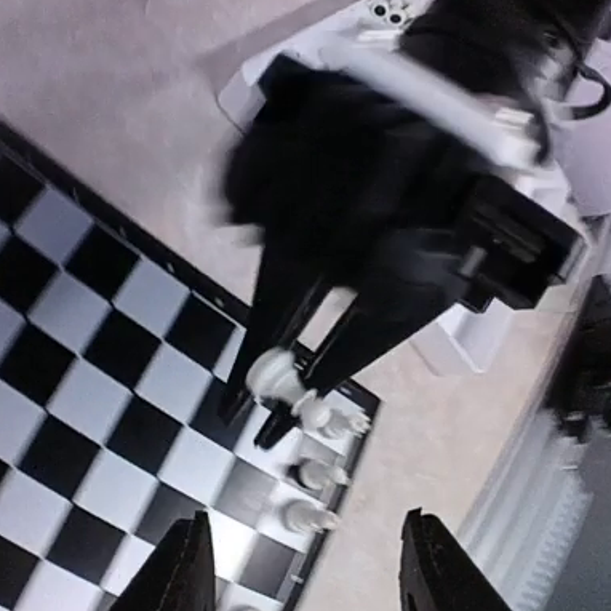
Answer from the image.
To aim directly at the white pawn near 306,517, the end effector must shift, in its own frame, down.
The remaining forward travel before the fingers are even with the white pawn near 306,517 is 5 inches.
